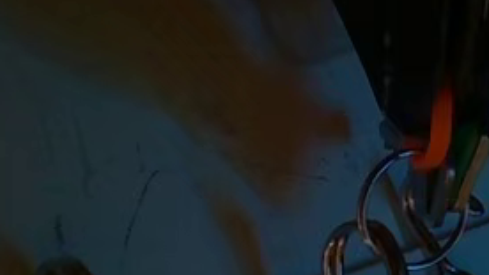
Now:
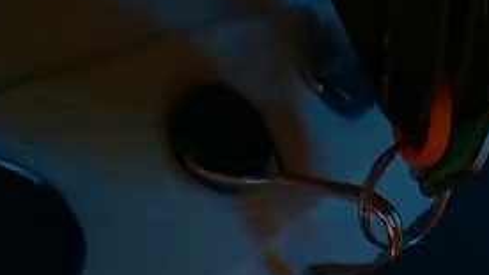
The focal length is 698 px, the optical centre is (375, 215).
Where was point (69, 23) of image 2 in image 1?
out of view
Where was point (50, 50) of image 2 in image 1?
out of view
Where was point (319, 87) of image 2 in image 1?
out of view
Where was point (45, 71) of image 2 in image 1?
out of view
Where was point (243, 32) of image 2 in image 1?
out of view
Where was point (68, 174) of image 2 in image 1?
out of view
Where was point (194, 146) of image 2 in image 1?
out of view
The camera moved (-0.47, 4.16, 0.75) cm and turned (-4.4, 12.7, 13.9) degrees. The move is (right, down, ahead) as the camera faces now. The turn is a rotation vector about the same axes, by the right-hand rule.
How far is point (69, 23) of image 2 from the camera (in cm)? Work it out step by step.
Same point in image 1: out of view, so can't triangulate
Depth by eye ≈ 10.4 cm
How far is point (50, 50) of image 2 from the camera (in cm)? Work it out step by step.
Same point in image 1: out of view, so can't triangulate
Depth by eye ≈ 10.0 cm
